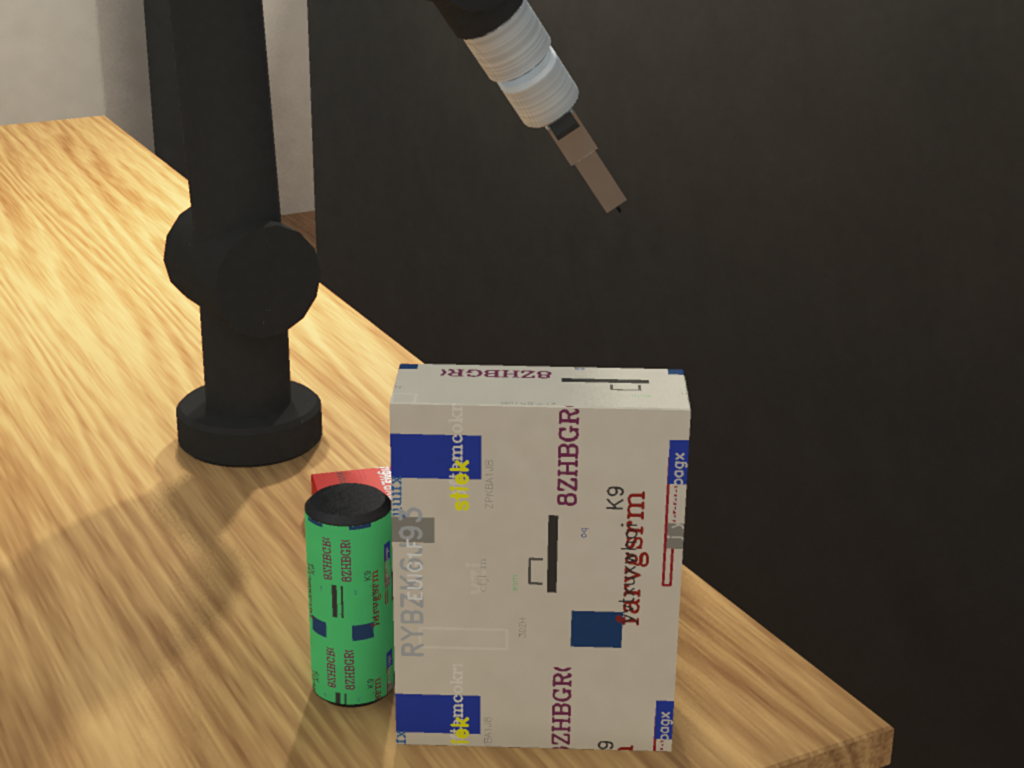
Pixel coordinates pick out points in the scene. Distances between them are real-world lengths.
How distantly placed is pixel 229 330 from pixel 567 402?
19.54 inches

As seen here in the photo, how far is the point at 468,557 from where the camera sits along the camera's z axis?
92.1 cm

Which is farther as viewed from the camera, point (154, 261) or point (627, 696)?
point (154, 261)

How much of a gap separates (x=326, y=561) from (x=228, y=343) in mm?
392

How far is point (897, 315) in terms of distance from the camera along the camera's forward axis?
1453 mm

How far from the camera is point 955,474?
4.660 ft

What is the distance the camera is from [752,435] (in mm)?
1691

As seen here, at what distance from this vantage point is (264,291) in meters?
1.285

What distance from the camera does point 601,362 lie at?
6.401 ft

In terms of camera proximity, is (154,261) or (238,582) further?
(154,261)

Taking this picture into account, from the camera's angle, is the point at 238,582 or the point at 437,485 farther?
the point at 238,582

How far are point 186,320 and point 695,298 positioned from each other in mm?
541

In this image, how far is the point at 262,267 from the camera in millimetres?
1277

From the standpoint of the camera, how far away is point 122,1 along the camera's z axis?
158.04 inches

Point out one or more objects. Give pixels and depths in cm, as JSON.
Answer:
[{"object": "box", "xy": [537, 554], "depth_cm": 91.8}]

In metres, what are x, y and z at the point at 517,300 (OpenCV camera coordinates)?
(0.007, -0.110, 2.123)

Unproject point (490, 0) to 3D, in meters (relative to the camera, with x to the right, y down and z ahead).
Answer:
(-0.018, -0.318, 1.336)

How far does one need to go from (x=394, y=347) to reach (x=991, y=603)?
609mm
